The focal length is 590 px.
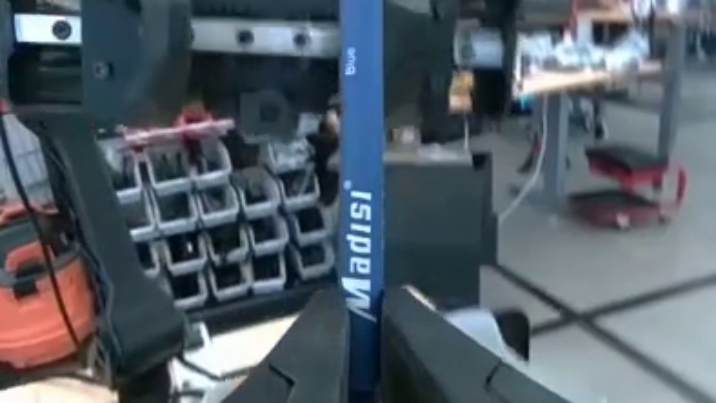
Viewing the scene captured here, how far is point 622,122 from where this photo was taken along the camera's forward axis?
4.102 metres

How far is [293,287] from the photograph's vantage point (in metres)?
2.312

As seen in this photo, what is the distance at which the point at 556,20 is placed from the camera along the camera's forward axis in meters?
3.902

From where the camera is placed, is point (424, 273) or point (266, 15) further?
point (424, 273)

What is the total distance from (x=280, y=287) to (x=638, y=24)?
2.406 meters

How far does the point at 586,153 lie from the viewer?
3.329 m

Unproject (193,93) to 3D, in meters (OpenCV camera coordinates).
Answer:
(-0.061, -0.040, 0.212)

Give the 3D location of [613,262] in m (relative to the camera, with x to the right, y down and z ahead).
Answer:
(1.102, 0.267, 2.668)

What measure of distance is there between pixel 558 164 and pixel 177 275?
217.2cm

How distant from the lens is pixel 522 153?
409.2 cm

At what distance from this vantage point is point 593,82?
2.794 metres

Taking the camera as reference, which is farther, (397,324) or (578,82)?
(578,82)

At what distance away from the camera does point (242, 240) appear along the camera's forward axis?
223.0 centimetres

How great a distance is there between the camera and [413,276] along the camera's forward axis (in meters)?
2.074

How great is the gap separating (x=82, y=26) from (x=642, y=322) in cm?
239.4

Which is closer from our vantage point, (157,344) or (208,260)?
(157,344)

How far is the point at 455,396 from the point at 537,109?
3.955 m

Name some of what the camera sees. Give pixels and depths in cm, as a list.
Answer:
- dark blue pen (357, 227): 10.2 cm
